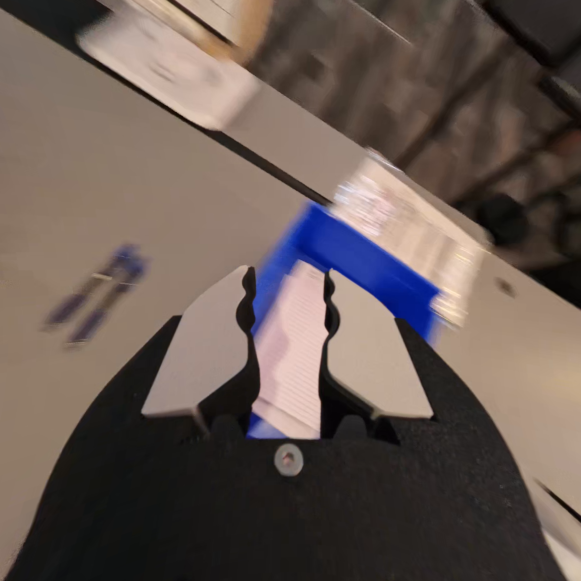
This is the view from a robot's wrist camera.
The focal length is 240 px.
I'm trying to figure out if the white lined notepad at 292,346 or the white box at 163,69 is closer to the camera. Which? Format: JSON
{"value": "white lined notepad"}

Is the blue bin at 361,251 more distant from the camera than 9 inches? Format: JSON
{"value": true}

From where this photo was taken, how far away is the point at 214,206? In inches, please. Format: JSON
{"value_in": 14.9}

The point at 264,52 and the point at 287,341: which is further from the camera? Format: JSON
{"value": "point at 264,52"}

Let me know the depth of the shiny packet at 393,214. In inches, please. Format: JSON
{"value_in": 18.4}

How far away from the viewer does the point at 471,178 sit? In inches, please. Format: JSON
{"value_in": 66.8}

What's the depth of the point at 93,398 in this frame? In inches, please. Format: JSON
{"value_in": 11.0}

